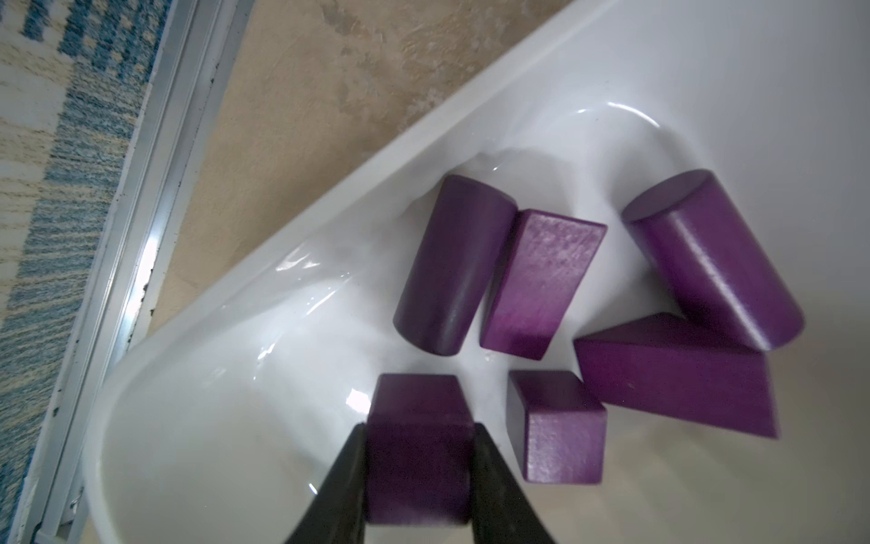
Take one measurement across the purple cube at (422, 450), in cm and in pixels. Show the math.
True size ≈ 2.8 cm
Edges: (366, 449), (471, 451)
Size in the image = √((471 - 366)² + (451 - 449)²) = 105 px
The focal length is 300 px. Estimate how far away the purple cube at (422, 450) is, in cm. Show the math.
Distance from the camera = focal length × true size / size in the image = 300 × 2.8 / 105 = 8.0 cm
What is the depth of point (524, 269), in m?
0.114
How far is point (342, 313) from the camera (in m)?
0.141
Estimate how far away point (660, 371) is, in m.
0.114
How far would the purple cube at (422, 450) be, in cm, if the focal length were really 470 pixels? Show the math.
Distance from the camera = focal length × true size / size in the image = 470 × 2.8 / 105 = 12.5 cm
